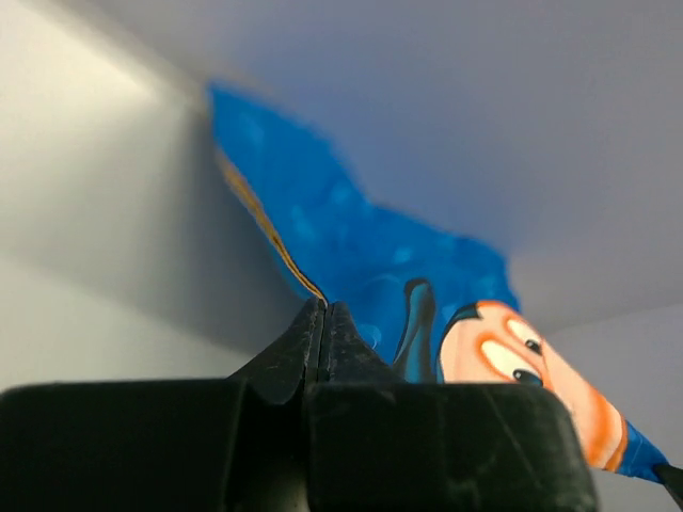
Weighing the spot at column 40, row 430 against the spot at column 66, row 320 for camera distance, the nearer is the spot at column 40, row 430.
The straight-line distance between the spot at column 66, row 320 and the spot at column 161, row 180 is 165 millimeters.
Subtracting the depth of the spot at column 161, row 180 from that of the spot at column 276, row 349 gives -311 millimeters.
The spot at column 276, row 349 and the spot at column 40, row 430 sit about 67 millimeters from each other.
